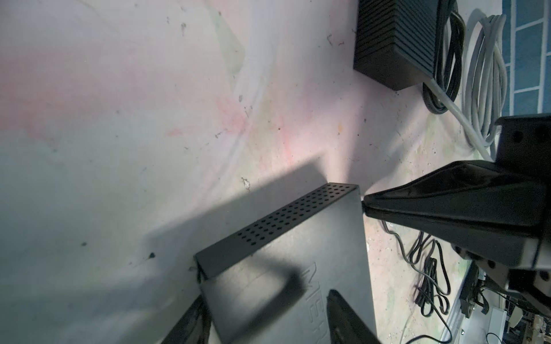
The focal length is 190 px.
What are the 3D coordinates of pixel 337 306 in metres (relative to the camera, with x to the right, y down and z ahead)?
(0.028, 0.045, 0.077)

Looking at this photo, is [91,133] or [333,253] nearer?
[91,133]

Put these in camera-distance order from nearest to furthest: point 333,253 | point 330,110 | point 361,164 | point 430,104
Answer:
point 333,253 → point 330,110 → point 361,164 → point 430,104

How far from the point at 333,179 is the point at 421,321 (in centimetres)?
28.3

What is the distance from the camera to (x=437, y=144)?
0.814ft

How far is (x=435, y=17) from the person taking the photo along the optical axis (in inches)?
6.12

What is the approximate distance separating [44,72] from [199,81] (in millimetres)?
50

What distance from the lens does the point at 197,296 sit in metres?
0.097

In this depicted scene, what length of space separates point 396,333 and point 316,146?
24.6cm

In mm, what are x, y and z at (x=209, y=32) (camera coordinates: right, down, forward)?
(-27, -67, 89)

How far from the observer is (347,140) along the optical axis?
150 mm

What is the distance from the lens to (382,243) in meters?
0.192

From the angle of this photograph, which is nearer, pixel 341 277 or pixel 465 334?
pixel 341 277

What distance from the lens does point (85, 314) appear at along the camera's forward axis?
7.4 cm

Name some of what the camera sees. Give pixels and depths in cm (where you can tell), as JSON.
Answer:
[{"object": "grey cable coil", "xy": [483, 74]}, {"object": "black power brick", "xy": [396, 38], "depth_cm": 12.6}]

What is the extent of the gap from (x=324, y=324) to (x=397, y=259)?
0.498 ft

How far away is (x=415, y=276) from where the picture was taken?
9.72 inches

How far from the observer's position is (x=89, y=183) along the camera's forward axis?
7.2 cm
